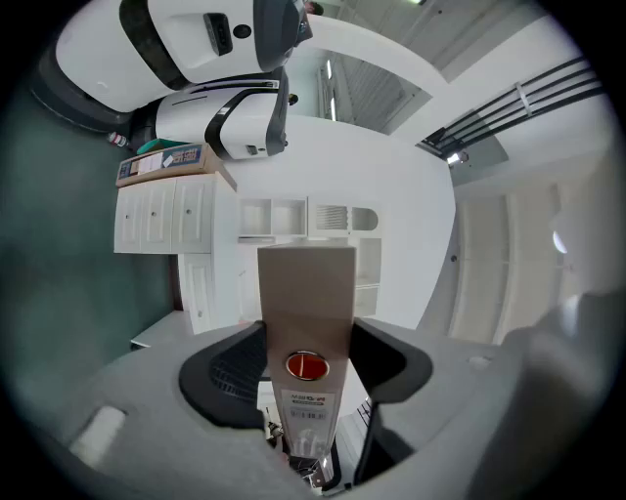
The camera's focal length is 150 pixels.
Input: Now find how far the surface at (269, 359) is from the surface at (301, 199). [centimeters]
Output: I get 105.6 centimeters.
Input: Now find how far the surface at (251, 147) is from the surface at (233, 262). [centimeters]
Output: I get 81.3 centimeters.
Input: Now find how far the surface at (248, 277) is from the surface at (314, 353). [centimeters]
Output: I get 126.2 centimeters.
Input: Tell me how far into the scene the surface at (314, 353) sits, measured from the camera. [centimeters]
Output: About 9.9 centimeters from the camera.
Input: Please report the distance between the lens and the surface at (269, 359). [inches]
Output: Approximately 4.0 inches.
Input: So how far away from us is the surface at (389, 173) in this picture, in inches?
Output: I'd say 58.9 inches.
